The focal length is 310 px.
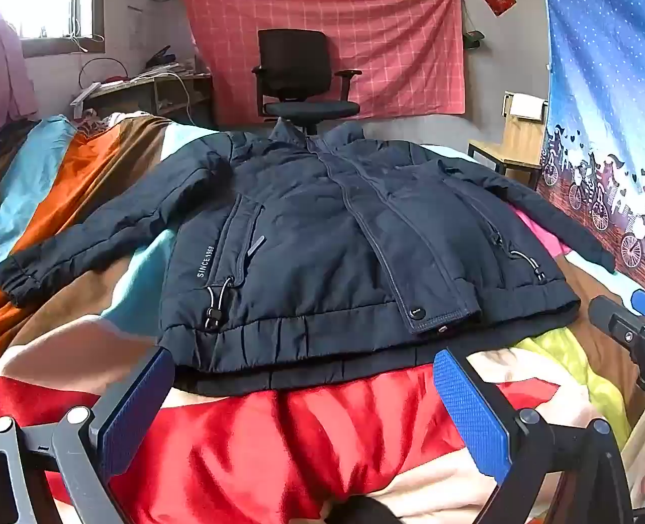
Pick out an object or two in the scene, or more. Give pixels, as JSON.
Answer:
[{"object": "big dark blue jacket", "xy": [340, 249]}]

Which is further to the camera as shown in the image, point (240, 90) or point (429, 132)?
point (429, 132)

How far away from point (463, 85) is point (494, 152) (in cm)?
103.4

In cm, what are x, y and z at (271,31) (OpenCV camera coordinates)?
(-27.9, -137.0, 143.7)

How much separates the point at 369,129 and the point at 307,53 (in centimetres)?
67.2

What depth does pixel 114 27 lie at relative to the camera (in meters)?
0.94

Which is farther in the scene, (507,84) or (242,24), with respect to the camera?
(507,84)

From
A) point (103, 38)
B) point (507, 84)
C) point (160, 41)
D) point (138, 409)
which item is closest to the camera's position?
point (138, 409)

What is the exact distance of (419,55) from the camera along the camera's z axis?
167.7 cm

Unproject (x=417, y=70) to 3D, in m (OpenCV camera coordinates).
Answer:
(0.668, -1.300, 1.734)

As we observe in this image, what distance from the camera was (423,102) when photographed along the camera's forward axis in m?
1.86

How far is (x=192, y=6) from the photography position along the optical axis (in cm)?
131.5

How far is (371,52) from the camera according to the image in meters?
1.66

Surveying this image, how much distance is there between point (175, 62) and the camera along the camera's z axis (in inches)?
51.45

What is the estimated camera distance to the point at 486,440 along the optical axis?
0.201 ft

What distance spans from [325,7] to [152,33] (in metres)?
1.12

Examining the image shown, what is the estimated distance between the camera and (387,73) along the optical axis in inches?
68.49

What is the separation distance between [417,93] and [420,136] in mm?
314
